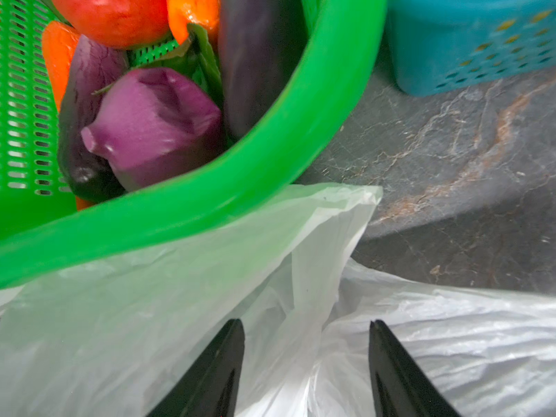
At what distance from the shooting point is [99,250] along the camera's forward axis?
0.071m

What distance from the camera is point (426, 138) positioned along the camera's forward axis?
0.142 meters

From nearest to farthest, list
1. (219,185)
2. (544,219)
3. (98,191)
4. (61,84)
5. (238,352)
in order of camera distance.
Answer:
1. (219,185)
2. (238,352)
3. (544,219)
4. (98,191)
5. (61,84)

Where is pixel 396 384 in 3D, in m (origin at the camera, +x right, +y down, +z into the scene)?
(0.035, 0.048, 0.066)

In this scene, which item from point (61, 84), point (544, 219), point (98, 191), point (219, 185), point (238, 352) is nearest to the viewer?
point (219, 185)

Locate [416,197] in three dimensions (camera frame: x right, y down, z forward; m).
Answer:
(0.089, -0.007, 0.141)

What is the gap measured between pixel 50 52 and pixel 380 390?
11.57 inches

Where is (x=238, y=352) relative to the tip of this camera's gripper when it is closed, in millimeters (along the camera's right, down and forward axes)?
(-25, 5, 1)

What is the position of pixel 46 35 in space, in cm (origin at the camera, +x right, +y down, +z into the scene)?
(-17.6, -12.4, 19.7)

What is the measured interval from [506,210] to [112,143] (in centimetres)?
21.7

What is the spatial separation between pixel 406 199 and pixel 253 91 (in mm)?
110

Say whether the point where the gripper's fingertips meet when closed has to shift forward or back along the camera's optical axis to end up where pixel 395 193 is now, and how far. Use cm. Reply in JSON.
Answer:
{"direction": "forward", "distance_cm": 5.0}

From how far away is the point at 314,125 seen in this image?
5.1cm

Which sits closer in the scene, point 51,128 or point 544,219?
point 544,219

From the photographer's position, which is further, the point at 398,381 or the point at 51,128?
the point at 51,128

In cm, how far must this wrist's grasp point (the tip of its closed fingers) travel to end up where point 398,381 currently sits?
3.9

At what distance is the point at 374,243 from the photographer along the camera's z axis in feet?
0.479

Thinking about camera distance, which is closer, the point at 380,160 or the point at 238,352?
the point at 238,352

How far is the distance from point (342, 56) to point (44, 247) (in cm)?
9.7

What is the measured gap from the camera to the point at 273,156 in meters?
0.055

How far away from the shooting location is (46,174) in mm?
200

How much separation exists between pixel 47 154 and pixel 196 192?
215mm

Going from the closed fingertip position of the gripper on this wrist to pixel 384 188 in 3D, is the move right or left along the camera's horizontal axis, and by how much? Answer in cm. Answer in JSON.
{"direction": "right", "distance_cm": 6.1}

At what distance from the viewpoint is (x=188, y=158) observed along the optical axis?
0.123 meters

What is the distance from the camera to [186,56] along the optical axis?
14.2 cm

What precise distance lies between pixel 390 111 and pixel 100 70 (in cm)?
20.6

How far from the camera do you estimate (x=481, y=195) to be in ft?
0.424
